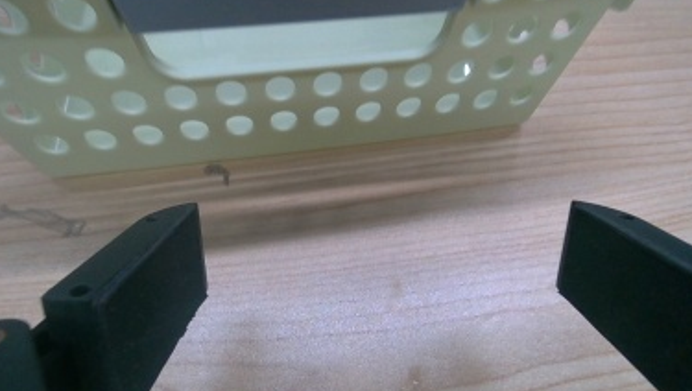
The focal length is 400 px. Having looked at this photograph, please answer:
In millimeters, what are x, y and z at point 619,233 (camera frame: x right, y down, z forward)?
(52, 7, 77)

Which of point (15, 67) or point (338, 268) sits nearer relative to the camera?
point (15, 67)

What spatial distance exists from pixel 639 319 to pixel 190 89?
0.121 m

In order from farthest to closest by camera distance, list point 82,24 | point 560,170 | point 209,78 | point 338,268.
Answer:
1. point 560,170
2. point 338,268
3. point 209,78
4. point 82,24

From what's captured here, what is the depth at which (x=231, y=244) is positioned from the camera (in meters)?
0.139

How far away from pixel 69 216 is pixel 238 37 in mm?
111

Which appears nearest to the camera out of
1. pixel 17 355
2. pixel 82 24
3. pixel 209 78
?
pixel 17 355

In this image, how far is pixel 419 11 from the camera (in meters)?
0.095

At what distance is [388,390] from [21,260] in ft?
0.416

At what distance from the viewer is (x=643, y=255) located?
72 mm

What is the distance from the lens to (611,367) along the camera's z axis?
0.126 metres

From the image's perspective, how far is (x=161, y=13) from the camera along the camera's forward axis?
82mm

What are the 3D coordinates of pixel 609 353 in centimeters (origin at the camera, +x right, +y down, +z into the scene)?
(8.4, 5.0, 12.8)

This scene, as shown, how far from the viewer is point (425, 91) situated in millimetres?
139

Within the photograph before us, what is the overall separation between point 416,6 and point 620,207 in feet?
0.398

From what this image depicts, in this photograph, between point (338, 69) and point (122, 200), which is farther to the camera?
point (122, 200)

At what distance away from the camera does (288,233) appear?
143 millimetres

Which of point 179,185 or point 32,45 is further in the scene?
point 179,185

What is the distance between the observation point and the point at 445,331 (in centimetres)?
12.9

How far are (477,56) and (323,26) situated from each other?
0.100m

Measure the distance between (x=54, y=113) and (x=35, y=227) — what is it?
4.8 cm

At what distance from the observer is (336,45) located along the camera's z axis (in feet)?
0.646

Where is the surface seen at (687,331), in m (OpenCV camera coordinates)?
(0.054, 0.022, 0.064)
